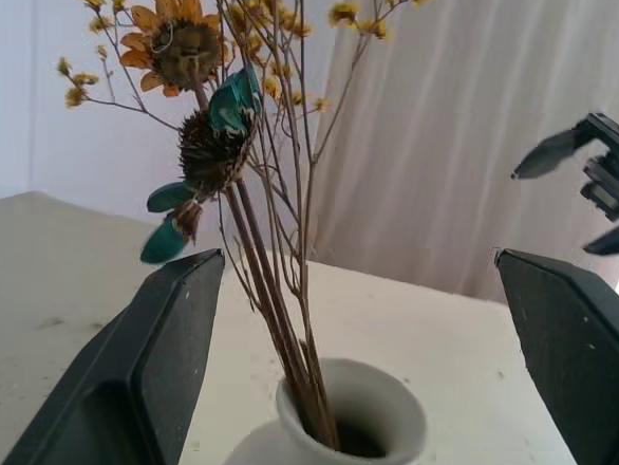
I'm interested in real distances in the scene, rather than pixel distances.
From the spot at (607, 138) to the spot at (594, 294) it is 23.7 cm.
The estimated depth of the spot at (122, 350) from the camera is 6.4 cm.
In this image, the spot at (35, 10) is behind the spot at (563, 276) by roughly 54.6 cm.
The camera sees the spot at (594, 294) at a depth of 7.2 cm.
The distance between the lens and the spot at (607, 138) is 25.3 cm.
Taking the spot at (145, 436) as the reference, the spot at (198, 119) is farther away by 5.2 cm.
The 3D distance between the spot at (563, 276) and the spot at (145, 436) comes to 7.8 cm.
